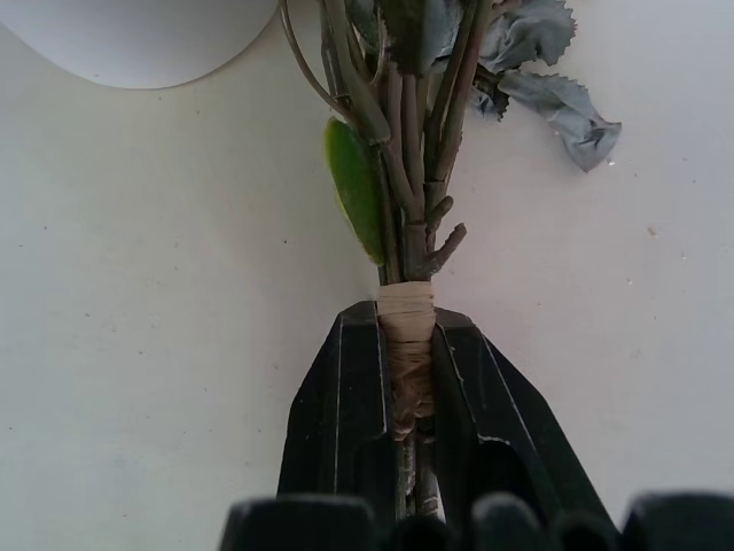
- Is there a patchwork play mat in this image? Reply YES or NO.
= NO
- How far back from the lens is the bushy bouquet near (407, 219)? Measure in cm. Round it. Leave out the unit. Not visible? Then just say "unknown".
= 9
